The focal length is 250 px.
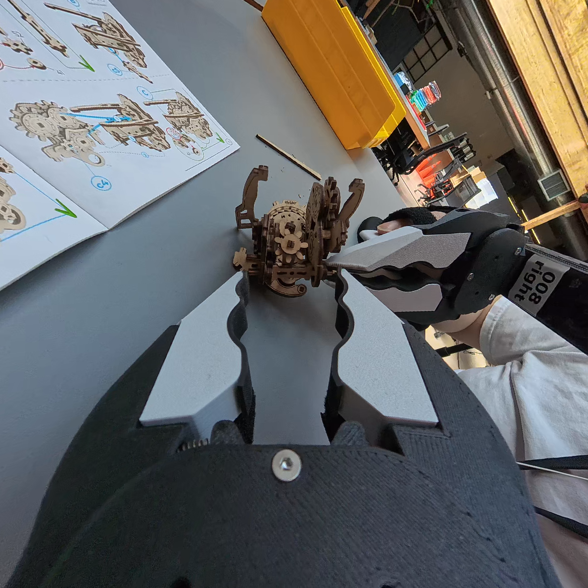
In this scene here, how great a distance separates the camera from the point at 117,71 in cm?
16.2

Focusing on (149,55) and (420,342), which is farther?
(149,55)

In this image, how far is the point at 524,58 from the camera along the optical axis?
14.991 ft

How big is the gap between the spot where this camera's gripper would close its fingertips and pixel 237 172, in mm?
116

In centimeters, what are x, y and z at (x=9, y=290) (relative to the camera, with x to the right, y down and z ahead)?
(-10.3, -0.1, 9.0)

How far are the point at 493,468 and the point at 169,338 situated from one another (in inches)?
3.76

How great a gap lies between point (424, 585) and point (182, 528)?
39 millimetres

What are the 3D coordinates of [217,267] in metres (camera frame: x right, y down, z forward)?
(-0.049, -0.017, 0.158)

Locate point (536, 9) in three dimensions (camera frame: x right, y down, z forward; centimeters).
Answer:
(414.8, -487.7, 422.7)

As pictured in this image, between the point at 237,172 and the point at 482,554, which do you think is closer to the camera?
the point at 482,554

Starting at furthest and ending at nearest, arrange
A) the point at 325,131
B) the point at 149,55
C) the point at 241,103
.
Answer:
the point at 325,131, the point at 241,103, the point at 149,55

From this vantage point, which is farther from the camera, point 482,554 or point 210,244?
point 210,244

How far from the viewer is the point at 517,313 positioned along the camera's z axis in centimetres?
34.0

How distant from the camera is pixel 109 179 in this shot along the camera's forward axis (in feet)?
0.42

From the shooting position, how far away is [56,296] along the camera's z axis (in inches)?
3.85

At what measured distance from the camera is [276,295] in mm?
185

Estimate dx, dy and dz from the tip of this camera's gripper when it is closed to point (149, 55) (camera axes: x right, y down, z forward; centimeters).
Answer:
(-11.0, -16.9, 3.7)

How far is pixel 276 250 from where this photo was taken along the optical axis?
150 mm

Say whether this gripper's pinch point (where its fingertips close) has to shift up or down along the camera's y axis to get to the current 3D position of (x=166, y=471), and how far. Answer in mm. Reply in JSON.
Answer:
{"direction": "down", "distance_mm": 50}

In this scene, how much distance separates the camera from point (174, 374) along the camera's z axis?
7.4cm

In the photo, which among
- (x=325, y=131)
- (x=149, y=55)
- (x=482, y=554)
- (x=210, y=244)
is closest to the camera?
(x=482, y=554)

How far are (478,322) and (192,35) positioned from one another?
510 mm

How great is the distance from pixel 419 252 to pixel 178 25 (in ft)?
1.00

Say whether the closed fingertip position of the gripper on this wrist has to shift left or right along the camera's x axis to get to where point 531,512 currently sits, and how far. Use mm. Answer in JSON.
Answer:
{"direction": "right", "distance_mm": 45}

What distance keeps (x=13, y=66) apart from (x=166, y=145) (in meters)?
0.07

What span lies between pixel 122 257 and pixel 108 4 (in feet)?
0.68

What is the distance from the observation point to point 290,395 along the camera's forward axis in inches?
6.27
